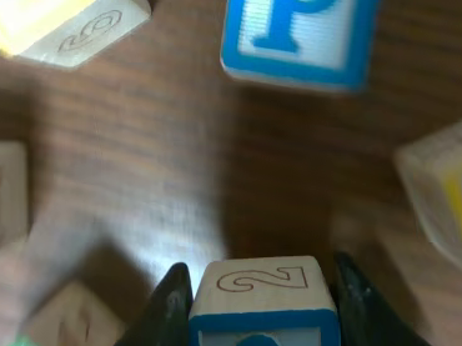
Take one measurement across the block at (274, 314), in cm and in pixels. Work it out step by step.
Actual span ≈ 2.7 cm
Opposite edges: (190, 314), (336, 314)
Span in pixels = 336 - 190 = 146 px
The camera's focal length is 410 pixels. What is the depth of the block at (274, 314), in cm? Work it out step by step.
Depth = focal length × actual span / span in pixels = 410 × 2.7 / 146 = 7.6 cm
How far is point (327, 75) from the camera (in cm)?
8.5
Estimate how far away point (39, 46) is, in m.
0.09
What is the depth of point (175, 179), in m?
0.12
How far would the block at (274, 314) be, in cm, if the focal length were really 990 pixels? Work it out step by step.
Depth = focal length × actual span / span in pixels = 990 × 2.7 / 146 = 18.3 cm
